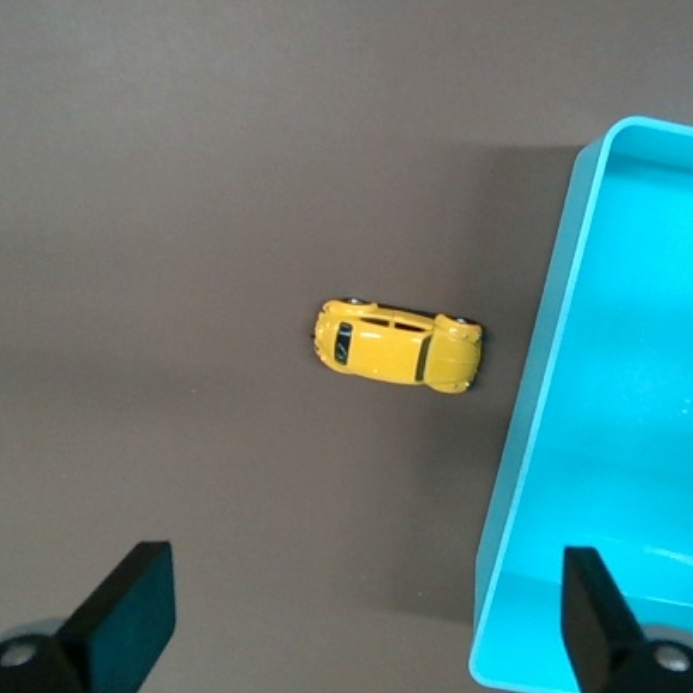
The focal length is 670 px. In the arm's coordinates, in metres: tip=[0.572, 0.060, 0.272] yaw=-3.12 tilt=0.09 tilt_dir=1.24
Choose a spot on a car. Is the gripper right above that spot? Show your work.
Car: at (366, 338)
Going straight down, the gripper lands at: (408, 336)
Error right in the picture ≈ -0.025 m
Error up in the picture ≈ 0.000 m
Picture right, in the arm's axes = (cos(yaw), sin(yaw)) = (cos(-3.12), sin(-3.12)) = (-1.000, -0.022)
Picture up, in the arm's axes = (-sin(yaw), cos(yaw)) = (0.022, -1.000)
Move = error right · picture right + error up · picture up = -0.025 · (-1.000, -0.022) + 0.000 · (0.022, -1.000) = (0.025, 0.001) m
Target = tip + move = (0.572, 0.060) + (0.025, 0.001) = (0.597, 0.061) m
Length of the move = √(0.025² + 0.001²) = 0.025 m
Lined up (within 0.02 m)? 0.025 ≥ 0.02, so no
